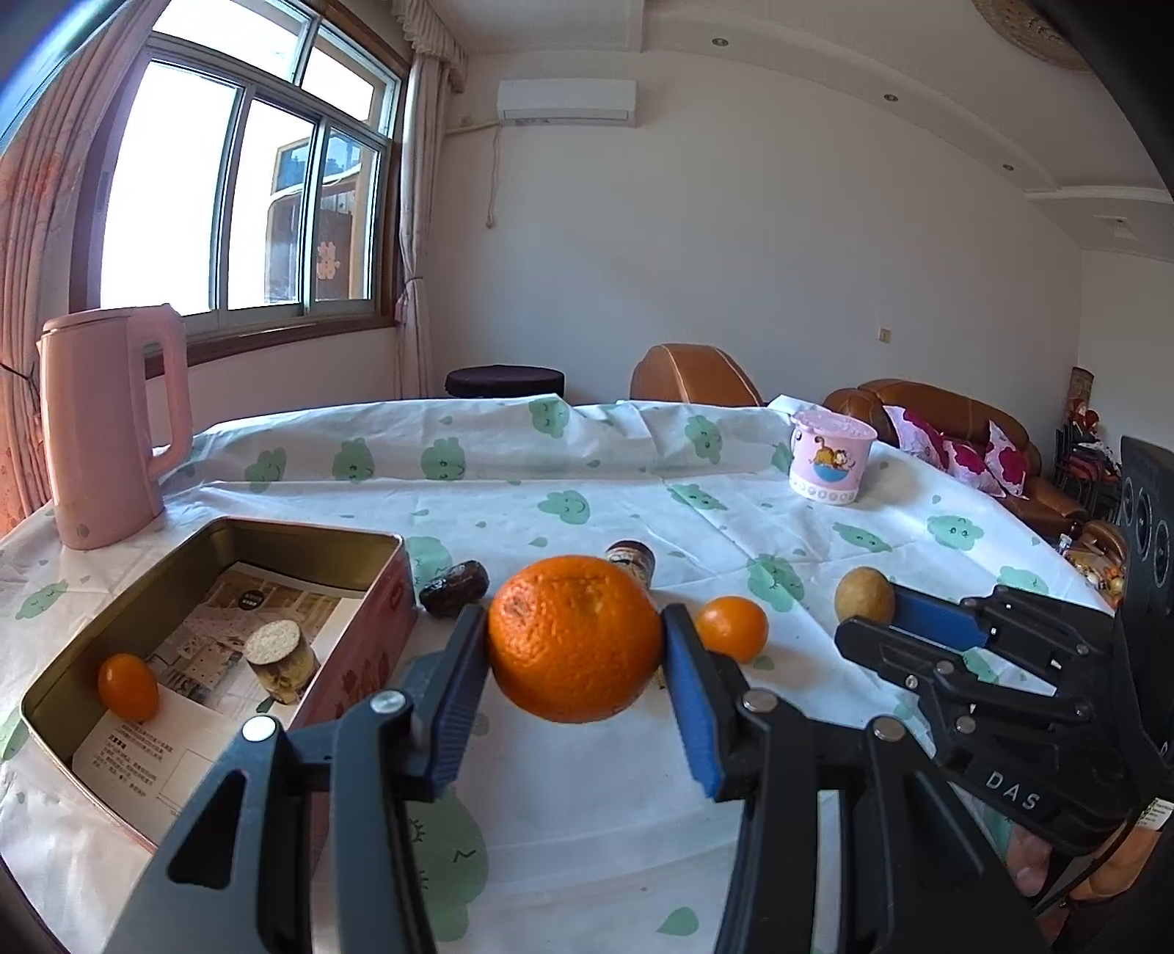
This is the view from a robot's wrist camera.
The large orange at 577,643 is approximately four centimetres in width.
Of the pink tin at 829,445 and the large orange at 577,643, the shallower in depth is the large orange.
